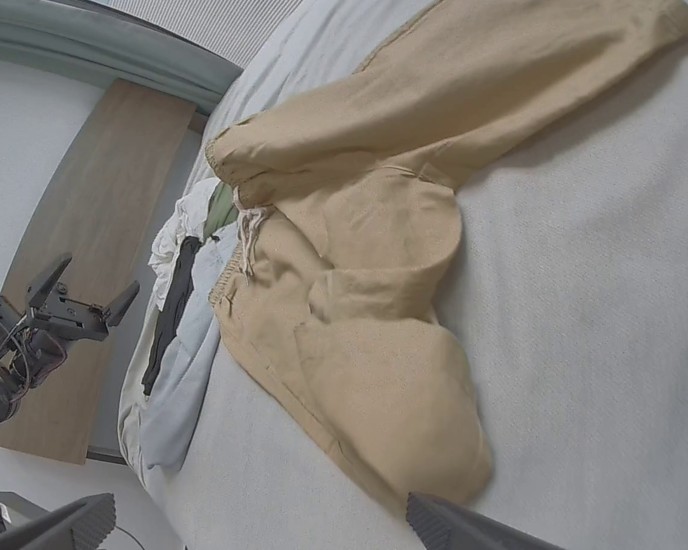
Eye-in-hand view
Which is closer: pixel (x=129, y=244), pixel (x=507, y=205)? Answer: pixel (x=507, y=205)
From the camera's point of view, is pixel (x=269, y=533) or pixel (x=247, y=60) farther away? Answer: pixel (x=247, y=60)
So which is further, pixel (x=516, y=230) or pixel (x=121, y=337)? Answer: pixel (x=121, y=337)
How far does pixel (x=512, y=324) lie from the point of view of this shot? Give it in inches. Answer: 6.0 in
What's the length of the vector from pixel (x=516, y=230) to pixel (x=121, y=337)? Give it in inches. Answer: 40.8 in
